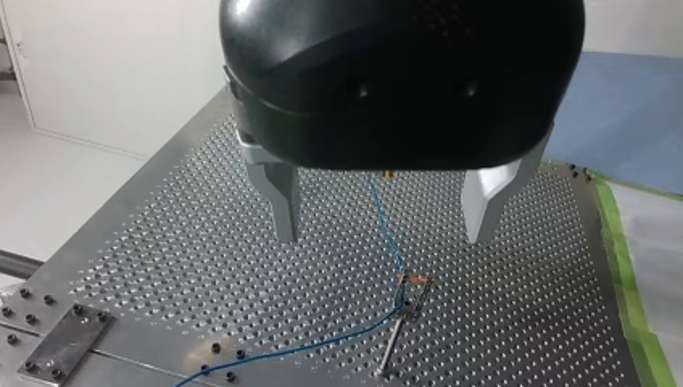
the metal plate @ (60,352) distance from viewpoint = 21.2 inches
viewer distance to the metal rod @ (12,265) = 25.9 inches
